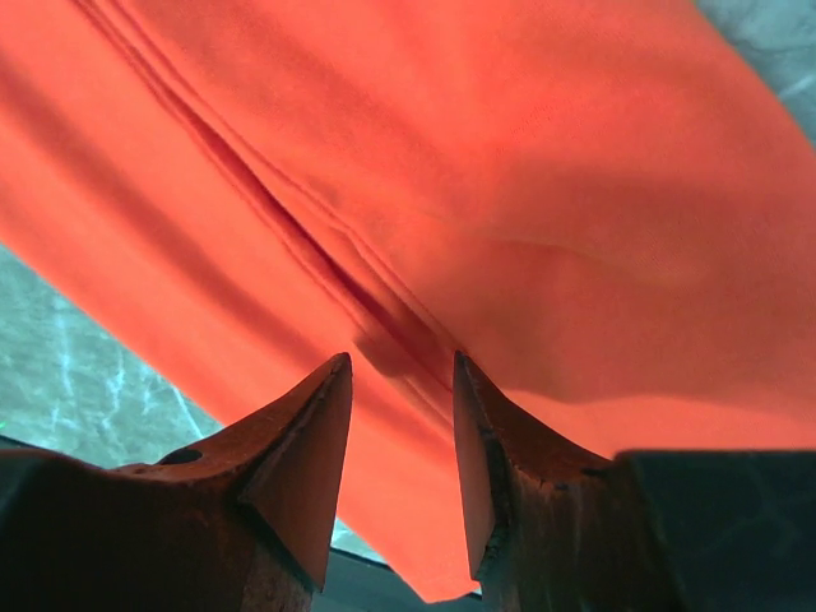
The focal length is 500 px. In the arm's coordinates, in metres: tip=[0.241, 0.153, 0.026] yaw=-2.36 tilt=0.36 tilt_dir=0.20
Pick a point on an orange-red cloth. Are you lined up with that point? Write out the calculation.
Orange-red cloth: pixel (562, 190)
Going straight down, the gripper lands at: (409, 347)
Gap right in the picture ≈ 0.037 m
Gap up in the picture ≈ 0.057 m
Picture right, in the arm's axes = (cos(yaw), sin(yaw)) = (cos(-2.36), sin(-2.36)) = (-0.710, -0.704)
Picture up, in the arm's axes = (-sin(yaw), cos(yaw)) = (0.704, -0.710)
Move = gap right × picture right + gap up × picture up = 0.037 × (-0.710, -0.704) + 0.057 × (0.704, -0.710) = (0.014, -0.067) m
Goal = tip + move = (0.241, 0.153) + (0.014, -0.067) = (0.255, 0.086) m
Length of the move = √(0.014² + (-0.067)²) = 0.068 m
Lined up (within 0.02 m)? 0.068 ≥ 0.02, so no
